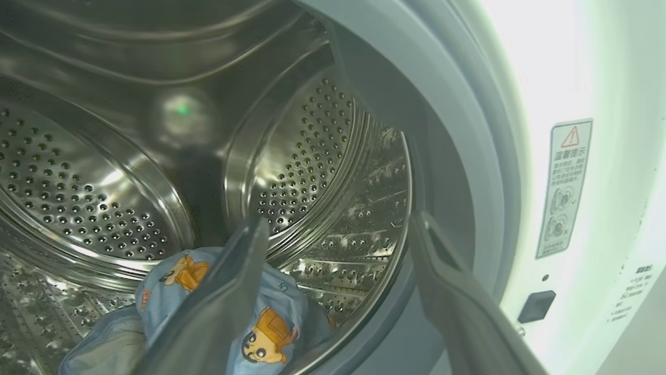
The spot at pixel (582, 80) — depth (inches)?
Depth: 5.2 inches.
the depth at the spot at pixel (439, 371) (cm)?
Estimated at 20.4 centimeters.
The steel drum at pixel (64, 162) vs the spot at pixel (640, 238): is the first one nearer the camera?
no
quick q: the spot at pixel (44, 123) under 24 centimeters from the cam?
no
